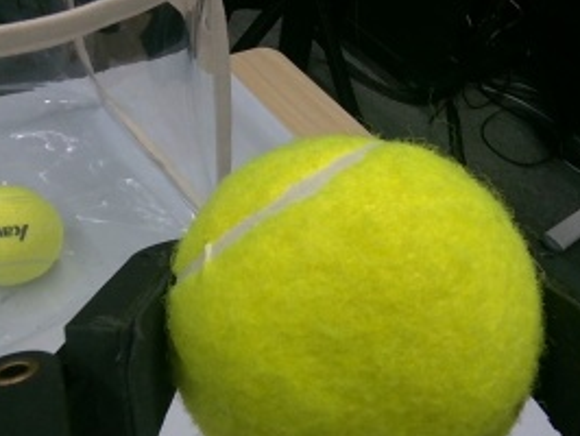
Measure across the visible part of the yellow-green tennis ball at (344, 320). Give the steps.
True size ≈ 6.1 cm
Endpoints: (168, 320), (541, 320)
Size in pixels = 541 - 168 = 373 px
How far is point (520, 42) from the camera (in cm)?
173.4
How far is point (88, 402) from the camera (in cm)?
7.0
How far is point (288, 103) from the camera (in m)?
0.534
